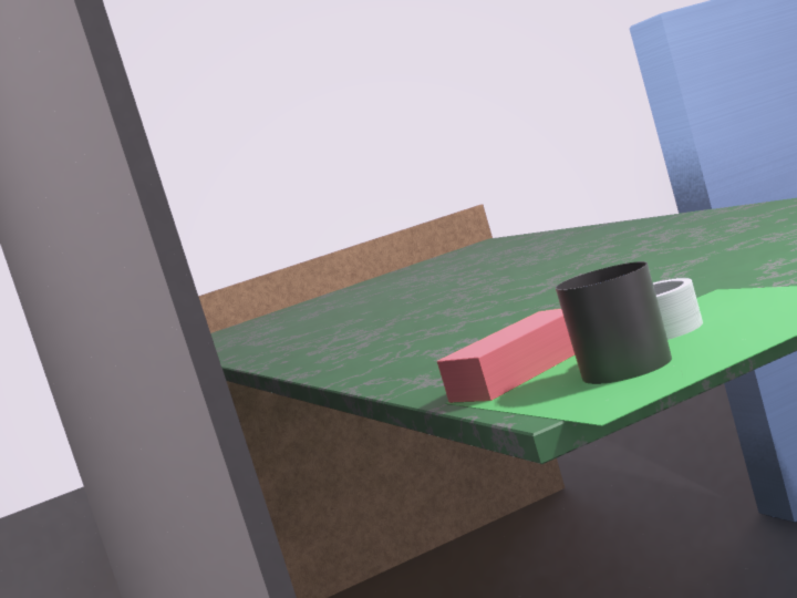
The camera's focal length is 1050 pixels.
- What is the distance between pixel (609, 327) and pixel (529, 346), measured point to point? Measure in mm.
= 146
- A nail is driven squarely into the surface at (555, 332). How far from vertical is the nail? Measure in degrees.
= 90
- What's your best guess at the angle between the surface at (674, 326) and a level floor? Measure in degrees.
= 90
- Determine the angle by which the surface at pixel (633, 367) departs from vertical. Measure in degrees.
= 1
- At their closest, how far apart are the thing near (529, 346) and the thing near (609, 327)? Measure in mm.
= 70
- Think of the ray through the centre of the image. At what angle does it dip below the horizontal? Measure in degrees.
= 6
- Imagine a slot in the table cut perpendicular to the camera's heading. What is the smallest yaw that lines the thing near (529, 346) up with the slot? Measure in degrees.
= 43
